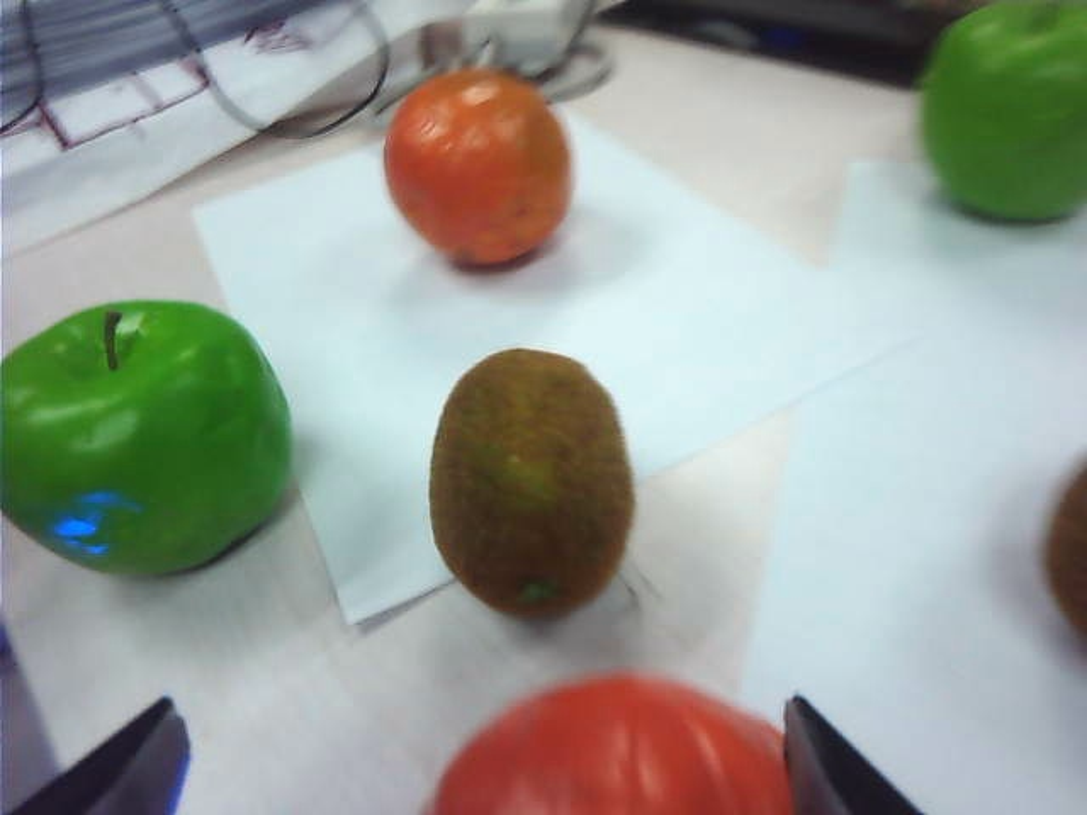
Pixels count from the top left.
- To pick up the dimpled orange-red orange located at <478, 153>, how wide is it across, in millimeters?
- 71mm.
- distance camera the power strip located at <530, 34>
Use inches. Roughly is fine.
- 18in.
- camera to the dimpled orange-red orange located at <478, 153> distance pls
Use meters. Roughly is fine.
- 0.29m.
